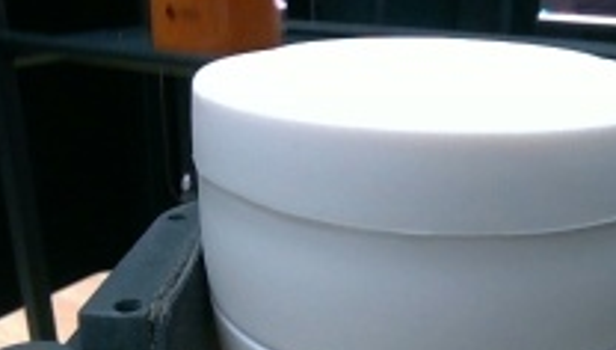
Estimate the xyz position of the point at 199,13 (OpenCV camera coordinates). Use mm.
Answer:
(-40, -60, 245)

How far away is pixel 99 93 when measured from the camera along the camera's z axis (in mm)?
1522

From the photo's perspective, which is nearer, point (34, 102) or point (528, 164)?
point (528, 164)

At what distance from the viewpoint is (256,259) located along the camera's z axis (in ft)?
0.227

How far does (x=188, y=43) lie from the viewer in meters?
0.248

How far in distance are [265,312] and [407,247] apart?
19 mm

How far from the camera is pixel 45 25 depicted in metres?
1.335

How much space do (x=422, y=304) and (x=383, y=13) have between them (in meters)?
1.552

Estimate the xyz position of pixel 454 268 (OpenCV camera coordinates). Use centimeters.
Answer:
(1.4, 0.9, 6.0)

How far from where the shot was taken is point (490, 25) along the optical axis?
1.996 m

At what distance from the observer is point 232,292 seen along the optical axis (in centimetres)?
7.4

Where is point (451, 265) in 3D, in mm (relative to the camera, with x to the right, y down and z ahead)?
(14, 9, 60)

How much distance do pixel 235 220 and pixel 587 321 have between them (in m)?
0.039

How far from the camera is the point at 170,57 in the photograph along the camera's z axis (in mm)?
219

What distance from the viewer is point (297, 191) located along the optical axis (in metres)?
0.062

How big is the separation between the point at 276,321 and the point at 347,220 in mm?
16

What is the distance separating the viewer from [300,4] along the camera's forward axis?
1.362 m

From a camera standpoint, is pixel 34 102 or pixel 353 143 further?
pixel 34 102

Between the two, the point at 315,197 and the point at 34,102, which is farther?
the point at 34,102

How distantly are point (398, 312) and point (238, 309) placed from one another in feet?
0.067
